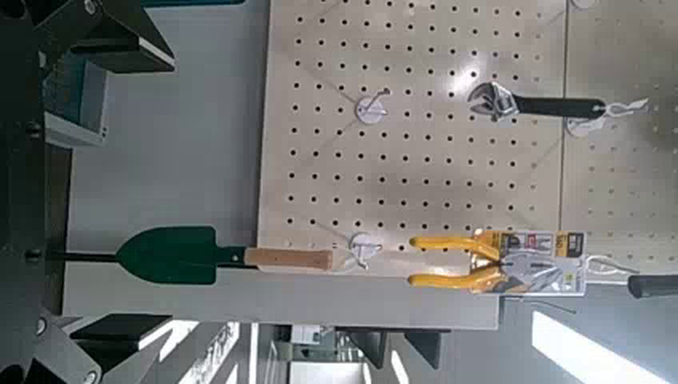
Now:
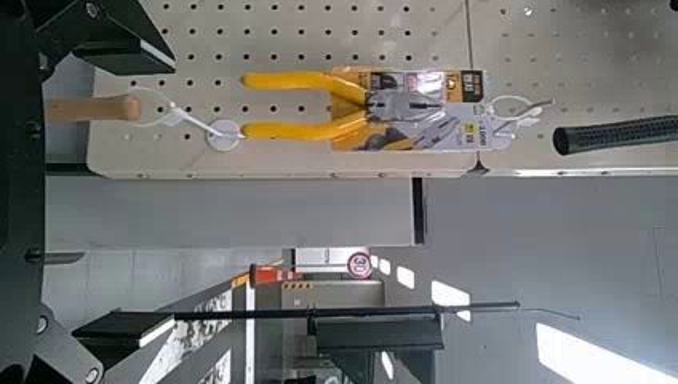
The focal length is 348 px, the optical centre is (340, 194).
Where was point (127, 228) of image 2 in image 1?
[278, 306]
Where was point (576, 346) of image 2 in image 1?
[568, 337]
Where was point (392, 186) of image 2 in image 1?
hidden
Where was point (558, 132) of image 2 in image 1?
[632, 279]
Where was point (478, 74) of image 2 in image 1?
[580, 235]
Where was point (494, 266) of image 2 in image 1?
hidden
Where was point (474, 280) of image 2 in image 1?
hidden
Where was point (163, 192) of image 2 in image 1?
[307, 280]
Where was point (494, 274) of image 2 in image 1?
hidden
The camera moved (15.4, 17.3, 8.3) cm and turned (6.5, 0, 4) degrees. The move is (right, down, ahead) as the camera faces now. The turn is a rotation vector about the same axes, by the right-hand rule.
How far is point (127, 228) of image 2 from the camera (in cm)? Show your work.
Match in image 1: (278, 306)
Lens distortion: small
Without the rotation = (278, 306) rotated by (-6.5, 0, -4) degrees = (285, 356)
Parallax in x = 285 − 127 = 158 px
Pixels from centre = 285 − 340 = -55 px
Depth = (focal length × move right − pixels from centre × move ahead) ÷ parallax = (348 × 15.4 − (-55) × 8.3) ÷ 158 = (5359.2 − (-456.5)) ÷ 158 = 5815.7 ÷ 158 = 36.8 cm
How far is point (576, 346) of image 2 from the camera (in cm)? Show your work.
Match in image 1: (568, 337)
Lens distortion: small
Without the rotation = (568, 337) rotated by (-6.5, 0, -4) degrees = (591, 368)
Parallax in y = 368 − 346 = 22 px
Pixels from centre = 368 − 194 = 174 px
Depth = (focal length × move down − pixels from centre × move ahead) ÷ parallax = (348 × 17.3 − 174 × 8.3) ÷ 22 = (6020.4 − 1444.2) ÷ 22 = 4576.2 ÷ 22 = 208.0 cm
